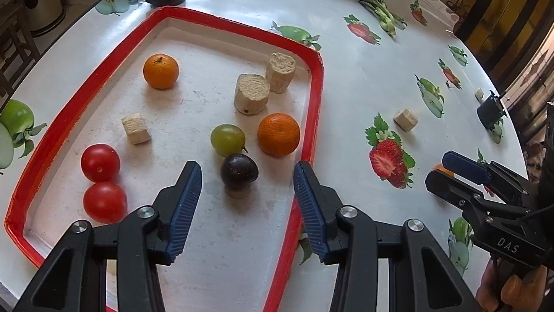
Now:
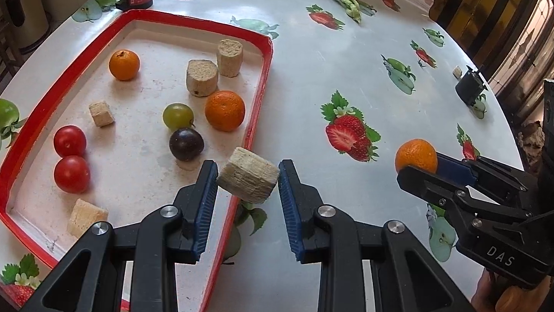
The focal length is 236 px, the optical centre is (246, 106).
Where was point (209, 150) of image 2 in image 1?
[261, 177]
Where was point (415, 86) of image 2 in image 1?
[444, 109]
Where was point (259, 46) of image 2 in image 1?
[307, 61]
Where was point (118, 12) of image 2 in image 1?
[149, 6]
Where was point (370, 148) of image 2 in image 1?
[406, 174]
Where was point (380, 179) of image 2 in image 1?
[414, 204]
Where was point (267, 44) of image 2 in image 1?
[317, 60]
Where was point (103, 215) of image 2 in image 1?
hidden
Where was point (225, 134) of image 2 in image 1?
[277, 160]
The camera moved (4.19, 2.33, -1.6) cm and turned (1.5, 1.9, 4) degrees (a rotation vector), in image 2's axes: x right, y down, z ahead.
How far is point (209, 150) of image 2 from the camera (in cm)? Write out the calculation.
Match in image 1: (261, 177)
Lens distortion: small
Corrected for the turn = (261, 177) rotated by (-1.5, -1.9, -4) degrees = (258, 183)
Shift in x = 258 − 209 = 49 px
Pixels from centre = 258 − 246 = 12 px
Depth = (focal length × move right − pixels from centre × move ahead) ÷ shift = (236 × 4.19 − 12 × (-1.6)) ÷ 49 = (988.84 − (-19.2)) ÷ 49 = 1008.04 ÷ 49 = 20.6 cm
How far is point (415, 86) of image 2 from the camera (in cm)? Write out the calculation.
Match in image 1: (444, 109)
Lens distortion: too large to triangulate
Depth ≈ 32.8 cm
